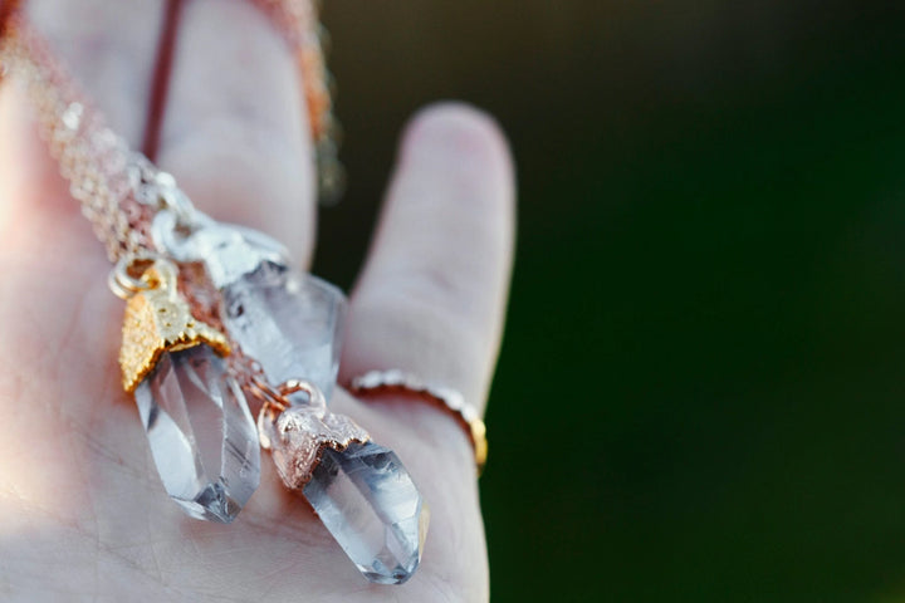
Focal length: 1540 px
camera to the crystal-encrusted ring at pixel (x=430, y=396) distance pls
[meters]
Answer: It's roughly 0.187 m from the lens.
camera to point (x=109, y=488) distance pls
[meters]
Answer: It's roughly 0.157 m from the lens.
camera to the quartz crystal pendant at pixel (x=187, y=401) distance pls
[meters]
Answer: It's roughly 0.161 m from the lens.
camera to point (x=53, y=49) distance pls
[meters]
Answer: It's roughly 0.212 m from the lens.
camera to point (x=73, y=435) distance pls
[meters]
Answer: It's roughly 0.161 m from the lens.
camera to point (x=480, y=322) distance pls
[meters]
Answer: It's roughly 0.205 m from the lens.
